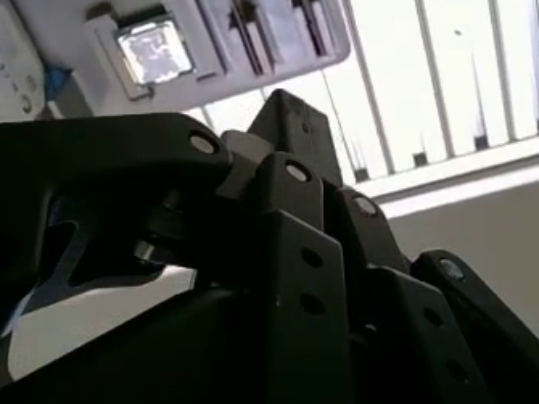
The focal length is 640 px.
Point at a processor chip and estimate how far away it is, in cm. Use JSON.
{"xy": [153, 47], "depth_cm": 35.5}
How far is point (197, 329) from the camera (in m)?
0.08
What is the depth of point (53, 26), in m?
0.36
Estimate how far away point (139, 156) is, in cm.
10.0
